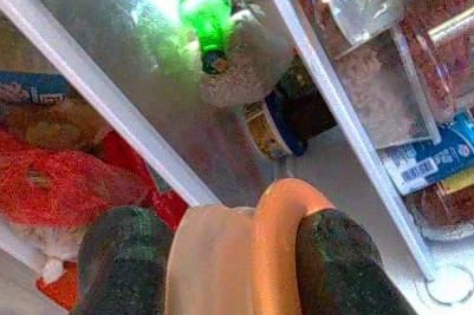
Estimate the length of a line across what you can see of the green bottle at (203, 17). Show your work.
Physical size ~ 6.2 cm
Edge pixels: (181, 19), (230, 16)
Size in the image = sqrt((230 - 181)**2 + (19 - 16)**2) = 49 px
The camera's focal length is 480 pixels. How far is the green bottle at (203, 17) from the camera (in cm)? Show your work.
Depth = focal length * physical size / size in the image = 480 * 6.2 / 49 = 60.7 cm
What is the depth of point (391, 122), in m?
0.361
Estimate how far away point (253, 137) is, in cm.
66.1
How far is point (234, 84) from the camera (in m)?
0.575
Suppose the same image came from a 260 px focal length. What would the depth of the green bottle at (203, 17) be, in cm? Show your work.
Depth = focal length * physical size / size in the image = 260 * 6.2 / 49 = 32.9 cm
